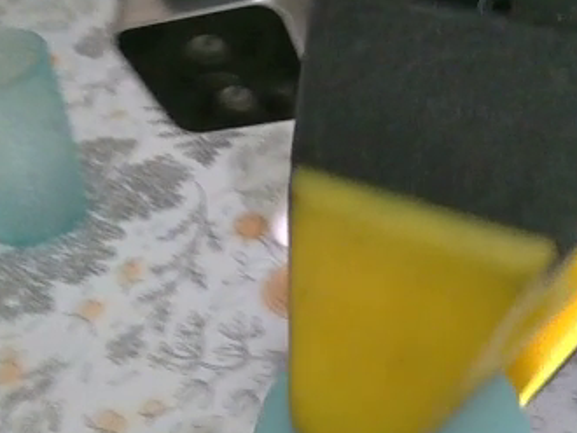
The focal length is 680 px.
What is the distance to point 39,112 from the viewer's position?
329 mm

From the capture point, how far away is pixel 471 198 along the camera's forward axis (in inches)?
3.20

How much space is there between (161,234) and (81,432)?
4.79 inches

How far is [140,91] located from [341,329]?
43.3 cm

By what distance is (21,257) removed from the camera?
1.212ft

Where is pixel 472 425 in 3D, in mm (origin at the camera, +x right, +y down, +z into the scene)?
(25, 28, 91)

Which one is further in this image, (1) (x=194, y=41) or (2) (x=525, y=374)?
(1) (x=194, y=41)

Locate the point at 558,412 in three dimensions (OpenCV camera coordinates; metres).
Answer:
(0.106, 0.077, 0.260)

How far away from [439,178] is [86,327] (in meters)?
0.274

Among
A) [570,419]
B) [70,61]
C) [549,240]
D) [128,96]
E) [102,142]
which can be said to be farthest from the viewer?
[70,61]

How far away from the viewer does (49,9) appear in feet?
2.058

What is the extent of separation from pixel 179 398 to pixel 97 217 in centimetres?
14.1

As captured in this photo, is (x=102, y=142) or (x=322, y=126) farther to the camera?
(x=102, y=142)

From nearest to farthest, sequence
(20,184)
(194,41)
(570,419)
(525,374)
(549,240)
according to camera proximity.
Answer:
(549,240), (525,374), (194,41), (570,419), (20,184)

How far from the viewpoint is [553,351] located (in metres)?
0.118

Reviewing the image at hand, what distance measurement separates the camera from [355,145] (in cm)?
8.9

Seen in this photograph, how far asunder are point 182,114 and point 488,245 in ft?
0.369

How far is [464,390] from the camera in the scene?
8.6cm

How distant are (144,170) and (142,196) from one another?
0.085 feet

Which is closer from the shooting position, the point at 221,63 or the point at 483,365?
the point at 483,365

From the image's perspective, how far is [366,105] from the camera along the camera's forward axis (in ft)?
0.300

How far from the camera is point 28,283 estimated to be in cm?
35.4

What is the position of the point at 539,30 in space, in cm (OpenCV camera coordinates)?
(3.3, -2.4, 9.0)
